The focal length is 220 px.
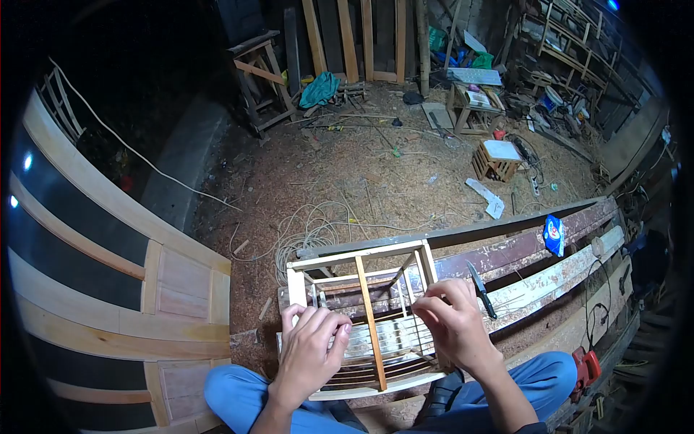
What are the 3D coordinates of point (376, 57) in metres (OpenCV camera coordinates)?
(0.306, -1.731, 1.879)

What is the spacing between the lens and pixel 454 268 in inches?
25.11

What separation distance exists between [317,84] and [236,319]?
6.676ft

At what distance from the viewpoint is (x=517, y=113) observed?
1.509 m

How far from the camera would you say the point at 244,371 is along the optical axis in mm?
303

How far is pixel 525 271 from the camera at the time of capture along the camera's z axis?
105.1cm

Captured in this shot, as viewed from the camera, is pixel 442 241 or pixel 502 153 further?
pixel 502 153

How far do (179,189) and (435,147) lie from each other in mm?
2334

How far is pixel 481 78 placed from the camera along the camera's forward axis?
1.695 meters

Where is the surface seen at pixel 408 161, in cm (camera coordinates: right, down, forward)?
(44.4, -43.1, 155.0)

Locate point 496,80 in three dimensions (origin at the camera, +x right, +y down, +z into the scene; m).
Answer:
(1.662, -1.566, 1.696)

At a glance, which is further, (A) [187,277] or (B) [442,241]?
(A) [187,277]

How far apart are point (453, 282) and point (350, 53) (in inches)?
92.33

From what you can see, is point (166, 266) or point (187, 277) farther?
point (187, 277)

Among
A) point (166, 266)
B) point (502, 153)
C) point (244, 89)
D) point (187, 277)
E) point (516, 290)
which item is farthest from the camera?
point (244, 89)

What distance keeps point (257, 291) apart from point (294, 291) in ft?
3.428

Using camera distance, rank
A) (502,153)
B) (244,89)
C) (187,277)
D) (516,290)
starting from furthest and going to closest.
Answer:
(244,89) > (502,153) > (187,277) > (516,290)

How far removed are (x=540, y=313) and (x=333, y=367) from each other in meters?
1.262

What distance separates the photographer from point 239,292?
1.195 meters

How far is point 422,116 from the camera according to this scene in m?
1.771

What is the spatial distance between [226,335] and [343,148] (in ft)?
5.052

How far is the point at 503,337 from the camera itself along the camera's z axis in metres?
0.807

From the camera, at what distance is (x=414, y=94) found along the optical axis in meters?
1.857
